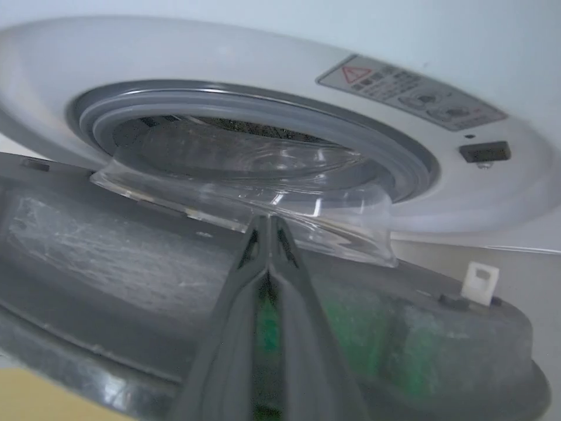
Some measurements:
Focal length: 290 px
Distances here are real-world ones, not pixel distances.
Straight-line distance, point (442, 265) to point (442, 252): 1.0 inches.
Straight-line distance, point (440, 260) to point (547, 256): 6.6 inches.
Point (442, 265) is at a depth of 23.6 inches.
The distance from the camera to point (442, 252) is 23.7 inches.
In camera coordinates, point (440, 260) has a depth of 23.9 inches.
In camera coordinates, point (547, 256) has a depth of 19.8 inches.
